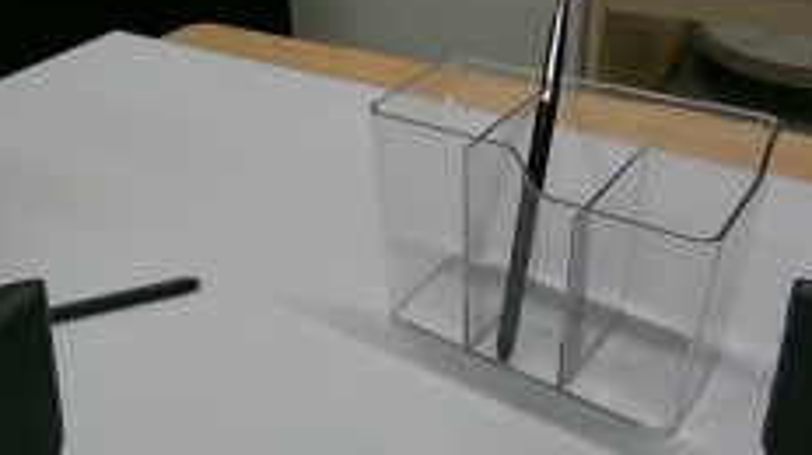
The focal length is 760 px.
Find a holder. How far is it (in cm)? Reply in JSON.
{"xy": [649, 197], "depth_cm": 28.5}
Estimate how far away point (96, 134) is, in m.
0.529
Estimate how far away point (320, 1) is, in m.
1.831
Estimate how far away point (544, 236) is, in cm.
25.5
